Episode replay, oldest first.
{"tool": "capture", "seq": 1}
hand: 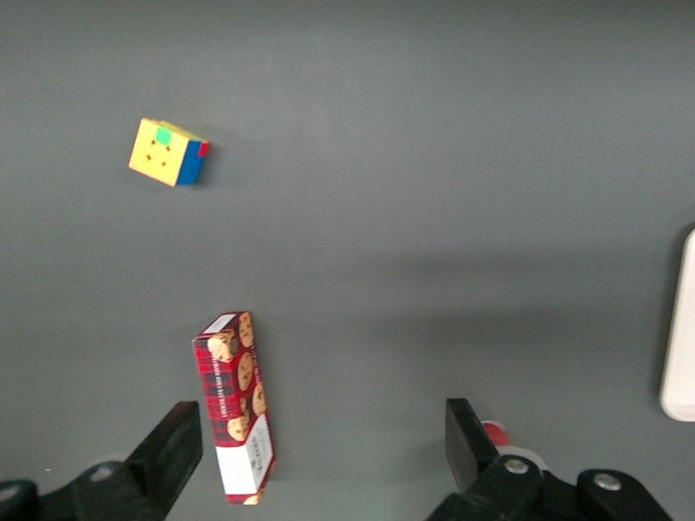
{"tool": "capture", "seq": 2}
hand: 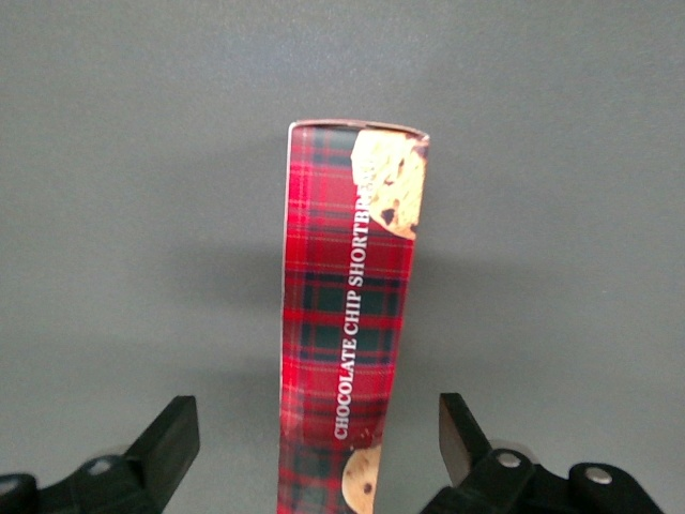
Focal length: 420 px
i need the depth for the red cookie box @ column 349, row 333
139 millimetres from the camera.

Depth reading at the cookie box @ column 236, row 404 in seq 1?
It's roughly 508 millimetres from the lens.

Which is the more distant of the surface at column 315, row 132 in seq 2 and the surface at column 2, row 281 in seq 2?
The more distant is the surface at column 2, row 281 in seq 2.

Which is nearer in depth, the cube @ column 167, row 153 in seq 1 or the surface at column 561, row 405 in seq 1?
The nearer one is the cube @ column 167, row 153 in seq 1.

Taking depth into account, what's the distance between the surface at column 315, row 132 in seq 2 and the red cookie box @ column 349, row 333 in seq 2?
About 65 millimetres apart.

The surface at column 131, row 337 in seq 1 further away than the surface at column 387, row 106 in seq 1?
Yes.

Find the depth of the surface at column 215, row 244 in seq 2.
Maybe 214 millimetres.

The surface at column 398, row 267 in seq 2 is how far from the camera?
Depth: 133 millimetres.

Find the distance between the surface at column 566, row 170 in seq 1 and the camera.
Looks like 493 millimetres.

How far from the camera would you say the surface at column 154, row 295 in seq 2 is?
It's about 221 millimetres away.

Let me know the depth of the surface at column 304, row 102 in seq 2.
197 millimetres or so.

